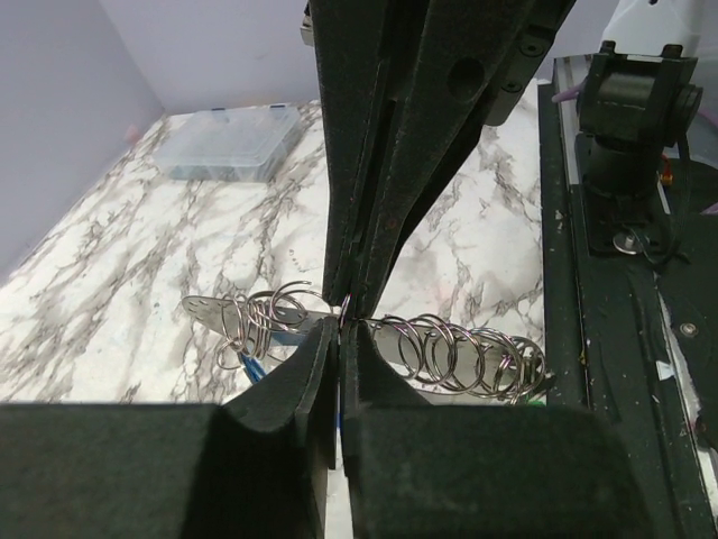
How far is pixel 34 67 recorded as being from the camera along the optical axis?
2.143 feet

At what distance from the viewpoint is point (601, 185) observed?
44.6cm

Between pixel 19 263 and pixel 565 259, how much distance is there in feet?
2.41

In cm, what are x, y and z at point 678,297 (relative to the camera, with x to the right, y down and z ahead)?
(26.5, 1.9, 36.6)

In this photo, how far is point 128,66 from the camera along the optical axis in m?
0.81

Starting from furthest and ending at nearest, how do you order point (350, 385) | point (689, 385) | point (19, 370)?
point (19, 370) > point (689, 385) > point (350, 385)

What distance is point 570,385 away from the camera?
1.127ft

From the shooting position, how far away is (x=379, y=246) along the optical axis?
128 millimetres

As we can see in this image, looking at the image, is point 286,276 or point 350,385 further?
point 286,276

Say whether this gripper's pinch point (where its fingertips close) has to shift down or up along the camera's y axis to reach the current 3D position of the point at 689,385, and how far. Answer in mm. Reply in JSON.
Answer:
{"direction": "down", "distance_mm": 62}

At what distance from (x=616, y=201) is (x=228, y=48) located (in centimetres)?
67.4

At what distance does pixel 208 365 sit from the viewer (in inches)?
16.92

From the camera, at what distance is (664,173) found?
47.1 centimetres

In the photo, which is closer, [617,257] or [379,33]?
[379,33]

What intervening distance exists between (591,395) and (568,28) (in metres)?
0.56

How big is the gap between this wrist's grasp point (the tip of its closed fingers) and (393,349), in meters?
0.02

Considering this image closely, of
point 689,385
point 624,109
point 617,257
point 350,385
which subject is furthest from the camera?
point 617,257

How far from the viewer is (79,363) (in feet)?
1.54

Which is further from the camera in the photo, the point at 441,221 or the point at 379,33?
the point at 441,221

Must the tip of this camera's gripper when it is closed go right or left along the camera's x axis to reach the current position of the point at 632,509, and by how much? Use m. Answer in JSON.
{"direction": "right", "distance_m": 0.025}

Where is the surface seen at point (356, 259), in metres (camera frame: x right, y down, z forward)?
(-0.002, -0.005, 0.133)

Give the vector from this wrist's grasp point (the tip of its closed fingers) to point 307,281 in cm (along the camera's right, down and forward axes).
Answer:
(-5.3, -1.2, 32.8)

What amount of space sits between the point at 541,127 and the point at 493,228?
0.20m

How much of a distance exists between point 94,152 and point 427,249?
637 mm

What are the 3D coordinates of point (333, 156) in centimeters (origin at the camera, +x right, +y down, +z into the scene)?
(-0.8, -3.1, 11.4)

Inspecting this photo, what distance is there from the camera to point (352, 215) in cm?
12.3

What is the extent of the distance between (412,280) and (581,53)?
488 millimetres
